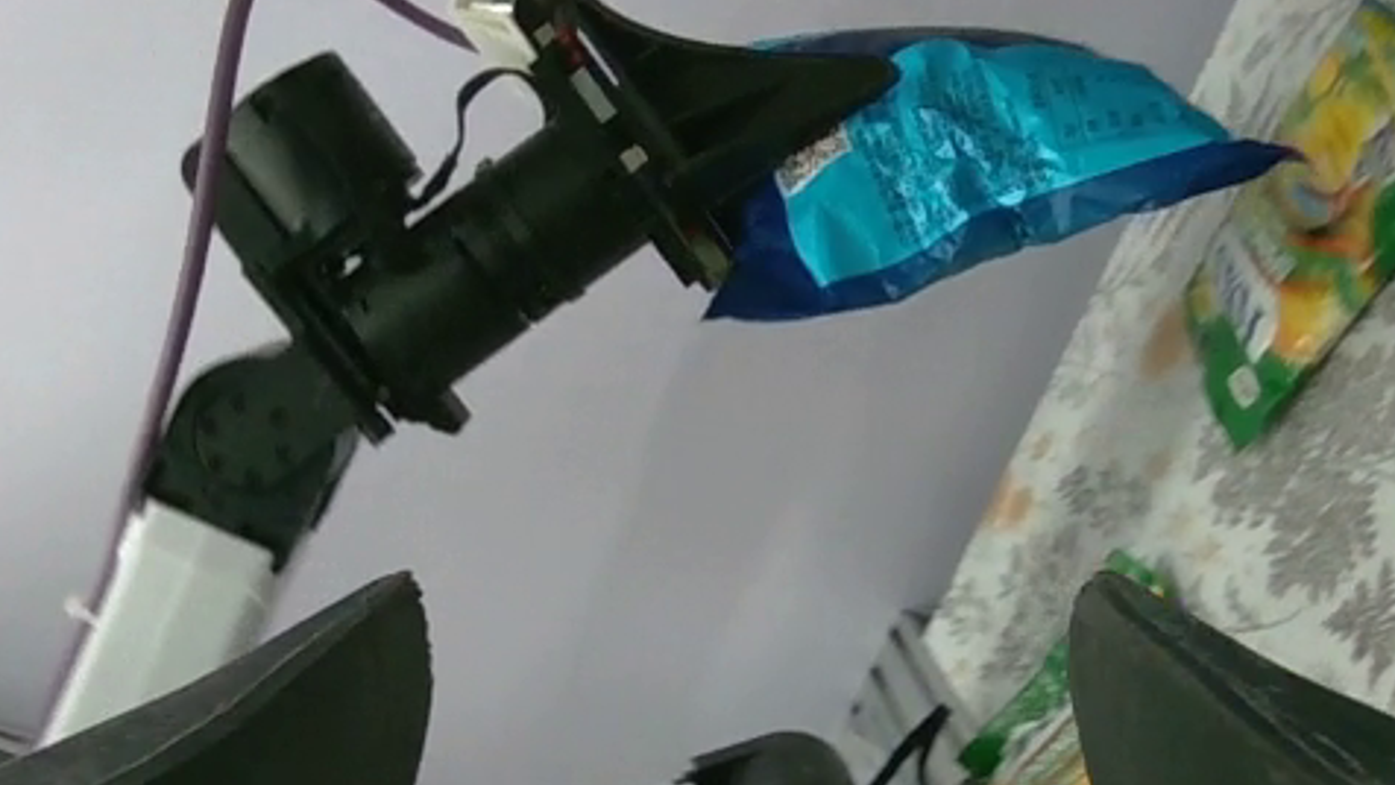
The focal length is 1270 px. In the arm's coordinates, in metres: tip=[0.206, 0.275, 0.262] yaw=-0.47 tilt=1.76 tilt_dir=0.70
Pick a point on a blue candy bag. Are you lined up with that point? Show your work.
Blue candy bag: pixel (1021, 142)
Going straight down, the gripper lands: right of the image
Offset right in the image ≈ 0.036 m, after correcting for the viewing angle (in raw pixels, the point is left of the landing spot)
Offset up in the image ≈ 0.276 m
Image right, in the arm's axes = (cos(yaw), sin(yaw)) = (cos(-0.47), sin(-0.47)) = (0.892, -0.453)
Image up, in the arm's axes = (-sin(yaw), cos(yaw)) = (0.453, 0.892)
Move = offset right × image right + offset up × image up = 0.036 × (0.892, -0.453) + 0.276 × (0.453, 0.892) = (0.157, 0.230) m
Goal = tip + move = (0.206, 0.275) + (0.157, 0.230) = (0.363, 0.505) m
Distance to move = √(0.157² + 0.230²) = 0.278 m
Lined up (within 0.02 m)? 0.278 ≥ 0.02, so no
